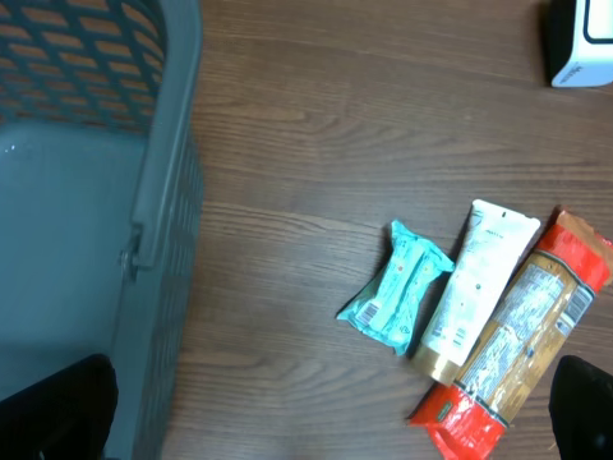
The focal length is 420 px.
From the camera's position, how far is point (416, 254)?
1.446 feet

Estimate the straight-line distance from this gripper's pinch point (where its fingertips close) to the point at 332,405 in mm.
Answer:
389

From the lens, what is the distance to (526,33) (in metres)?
0.521

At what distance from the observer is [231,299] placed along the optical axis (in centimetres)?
45.9

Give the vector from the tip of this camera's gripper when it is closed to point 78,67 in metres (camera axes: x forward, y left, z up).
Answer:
(0.235, 0.181, 0.161)

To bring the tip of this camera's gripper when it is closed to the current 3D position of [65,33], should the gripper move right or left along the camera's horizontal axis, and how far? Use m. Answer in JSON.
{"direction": "left", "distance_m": 0.171}

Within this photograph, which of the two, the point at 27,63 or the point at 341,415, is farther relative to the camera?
the point at 341,415

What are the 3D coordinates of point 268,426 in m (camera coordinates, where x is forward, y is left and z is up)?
(0.444, 0.040, -0.210)

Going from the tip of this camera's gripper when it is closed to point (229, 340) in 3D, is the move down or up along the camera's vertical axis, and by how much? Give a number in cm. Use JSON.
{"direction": "down", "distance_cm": 8.6}

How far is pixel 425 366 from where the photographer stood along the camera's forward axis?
16.74 inches

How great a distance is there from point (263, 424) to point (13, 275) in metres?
0.302

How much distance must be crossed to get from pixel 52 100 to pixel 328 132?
0.916 feet

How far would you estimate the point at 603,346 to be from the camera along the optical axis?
473mm

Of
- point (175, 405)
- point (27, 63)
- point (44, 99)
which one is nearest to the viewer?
point (27, 63)

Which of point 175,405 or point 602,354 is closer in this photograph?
point 175,405

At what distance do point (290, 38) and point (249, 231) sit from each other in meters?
0.240

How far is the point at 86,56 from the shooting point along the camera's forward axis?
321 mm

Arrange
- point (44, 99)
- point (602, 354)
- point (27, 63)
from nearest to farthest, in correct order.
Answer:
point (27, 63) → point (44, 99) → point (602, 354)

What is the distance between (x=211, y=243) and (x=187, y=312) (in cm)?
7.9

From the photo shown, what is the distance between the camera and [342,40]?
1.663 feet

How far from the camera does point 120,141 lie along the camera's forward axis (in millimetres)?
460

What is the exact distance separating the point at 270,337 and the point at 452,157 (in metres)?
0.301

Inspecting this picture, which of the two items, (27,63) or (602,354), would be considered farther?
(602,354)

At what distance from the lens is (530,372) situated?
1.436ft

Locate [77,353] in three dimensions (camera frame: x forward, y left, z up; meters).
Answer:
(0.431, 0.232, -0.125)

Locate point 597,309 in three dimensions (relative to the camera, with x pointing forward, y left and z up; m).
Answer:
(0.478, -0.350, -0.096)

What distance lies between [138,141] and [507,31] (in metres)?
0.474
